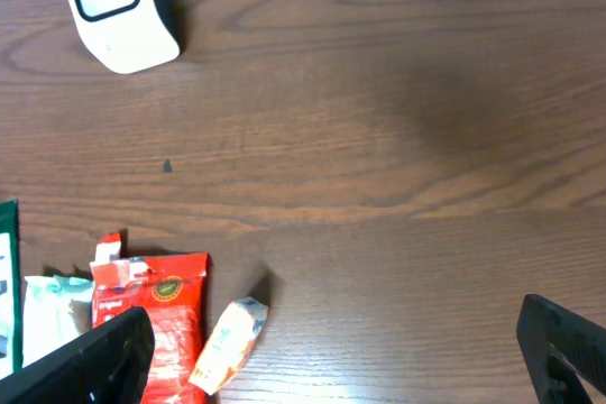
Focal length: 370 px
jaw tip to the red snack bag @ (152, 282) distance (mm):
313
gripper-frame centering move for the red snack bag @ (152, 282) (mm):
172 to the left, 148 down
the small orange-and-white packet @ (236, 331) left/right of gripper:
left
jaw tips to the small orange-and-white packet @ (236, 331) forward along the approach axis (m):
0.157
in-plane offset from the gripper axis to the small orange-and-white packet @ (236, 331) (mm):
76 to the left, 154 down
